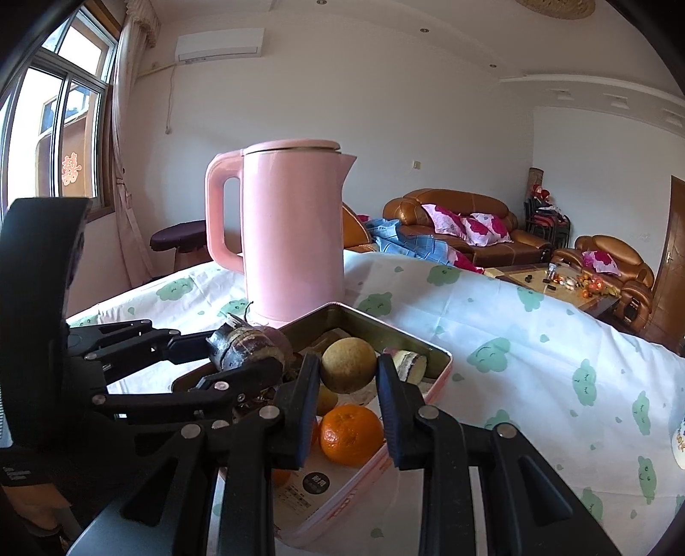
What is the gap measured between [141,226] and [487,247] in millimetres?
3235

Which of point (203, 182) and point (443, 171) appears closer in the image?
point (203, 182)

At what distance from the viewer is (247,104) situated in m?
1.741

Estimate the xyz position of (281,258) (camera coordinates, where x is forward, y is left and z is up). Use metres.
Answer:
(0.297, 0.075, 0.042)

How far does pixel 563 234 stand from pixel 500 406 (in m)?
4.086

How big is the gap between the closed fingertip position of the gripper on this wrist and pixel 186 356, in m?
0.103

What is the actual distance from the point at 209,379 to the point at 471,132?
12.137ft

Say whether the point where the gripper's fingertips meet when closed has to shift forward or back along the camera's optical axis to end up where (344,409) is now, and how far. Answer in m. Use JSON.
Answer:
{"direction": "forward", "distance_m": 0.046}

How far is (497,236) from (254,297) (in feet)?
9.315

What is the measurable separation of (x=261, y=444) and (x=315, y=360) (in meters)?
0.055

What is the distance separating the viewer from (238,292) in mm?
404

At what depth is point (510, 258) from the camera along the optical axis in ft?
7.412

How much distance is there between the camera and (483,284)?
33.5cm

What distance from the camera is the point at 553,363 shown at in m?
0.246

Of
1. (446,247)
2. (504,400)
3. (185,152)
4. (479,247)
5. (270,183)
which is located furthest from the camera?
(479,247)

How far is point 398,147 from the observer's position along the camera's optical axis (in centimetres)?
242.8

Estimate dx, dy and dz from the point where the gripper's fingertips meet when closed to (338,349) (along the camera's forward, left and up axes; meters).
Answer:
(-0.013, 0.004, 0.012)

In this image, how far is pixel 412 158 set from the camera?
2528 millimetres

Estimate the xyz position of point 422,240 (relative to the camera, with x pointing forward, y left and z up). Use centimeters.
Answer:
(151.1, -45.9, 32.8)

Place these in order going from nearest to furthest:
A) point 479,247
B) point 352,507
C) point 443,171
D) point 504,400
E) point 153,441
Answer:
point 153,441, point 352,507, point 504,400, point 479,247, point 443,171

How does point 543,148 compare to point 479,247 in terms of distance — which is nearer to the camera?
point 479,247

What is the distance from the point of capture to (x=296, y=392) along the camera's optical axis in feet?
0.289

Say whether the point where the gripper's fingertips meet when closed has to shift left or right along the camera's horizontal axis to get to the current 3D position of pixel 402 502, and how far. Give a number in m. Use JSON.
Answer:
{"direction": "right", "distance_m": 0.038}

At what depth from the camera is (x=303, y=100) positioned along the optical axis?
190.3 centimetres

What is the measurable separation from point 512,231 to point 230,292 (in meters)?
3.525

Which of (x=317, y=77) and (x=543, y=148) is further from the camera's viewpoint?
(x=543, y=148)

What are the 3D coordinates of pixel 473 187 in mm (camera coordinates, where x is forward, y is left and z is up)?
(2943, -1672, 1409)
